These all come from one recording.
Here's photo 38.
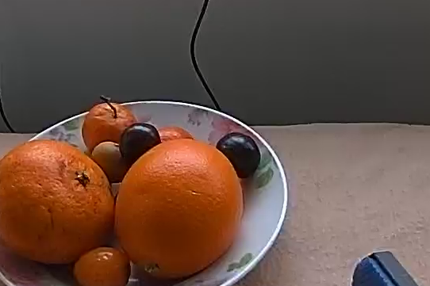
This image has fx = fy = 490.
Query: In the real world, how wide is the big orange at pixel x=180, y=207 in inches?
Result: I'd say 2.7 inches.
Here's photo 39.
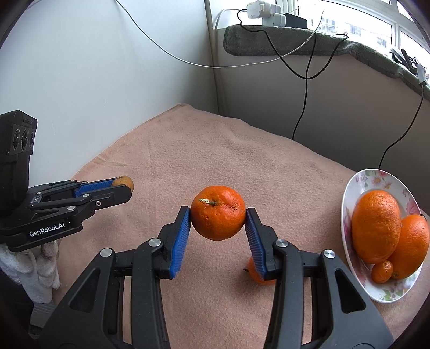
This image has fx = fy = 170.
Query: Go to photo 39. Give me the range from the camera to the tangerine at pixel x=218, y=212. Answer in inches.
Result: Estimated at 4.1 inches.
